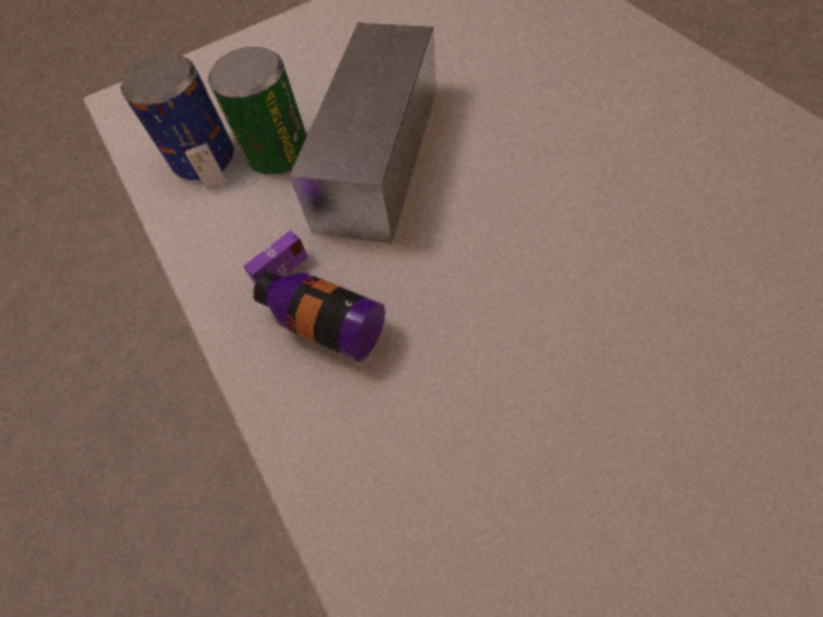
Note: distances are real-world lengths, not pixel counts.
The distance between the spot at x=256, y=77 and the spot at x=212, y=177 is 5.0 inches.
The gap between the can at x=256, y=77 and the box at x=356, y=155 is 1.5 inches.
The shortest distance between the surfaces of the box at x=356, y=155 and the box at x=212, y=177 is 4.6 inches.
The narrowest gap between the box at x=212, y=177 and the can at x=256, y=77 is 1.1 inches.
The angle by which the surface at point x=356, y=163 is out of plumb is 90°.
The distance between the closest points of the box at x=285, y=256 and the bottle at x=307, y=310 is 0.4 inches.
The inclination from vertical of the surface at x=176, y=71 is 90°.
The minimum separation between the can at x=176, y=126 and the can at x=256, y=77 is 0.5 inches.
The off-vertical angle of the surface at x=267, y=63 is 89°.
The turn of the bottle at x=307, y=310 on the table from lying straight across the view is 27°.
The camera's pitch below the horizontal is 60°.
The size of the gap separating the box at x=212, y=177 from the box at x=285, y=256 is 5.3 inches.
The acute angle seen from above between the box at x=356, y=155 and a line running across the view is 78°.
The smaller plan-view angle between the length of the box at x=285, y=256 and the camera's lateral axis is 44°.
